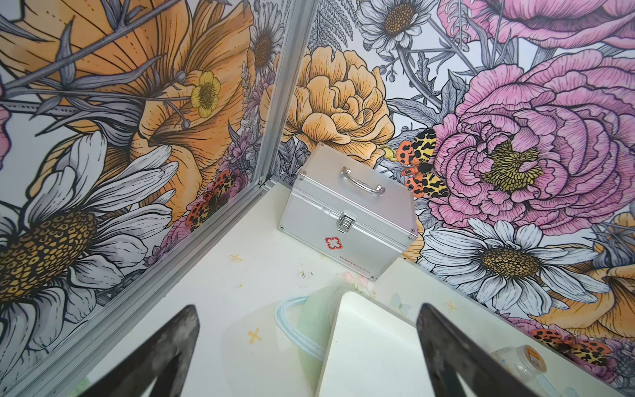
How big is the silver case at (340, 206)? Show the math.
Physical size ≈ 24.7 cm
Endpoints: (295, 182), (410, 245)
Apparent size = √((410 − 295)² + (245 − 182)²) = 131 px
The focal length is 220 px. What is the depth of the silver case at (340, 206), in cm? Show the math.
Distance = focal length × physical size / apparent size = 220 × 24.7 / 131 = 41.5 cm
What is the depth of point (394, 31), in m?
0.410
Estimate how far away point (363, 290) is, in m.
0.484
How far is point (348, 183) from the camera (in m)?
0.458
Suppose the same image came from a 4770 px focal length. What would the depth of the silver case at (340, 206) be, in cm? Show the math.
Distance = focal length × physical size / apparent size = 4770 × 24.7 / 131 = 899.4 cm
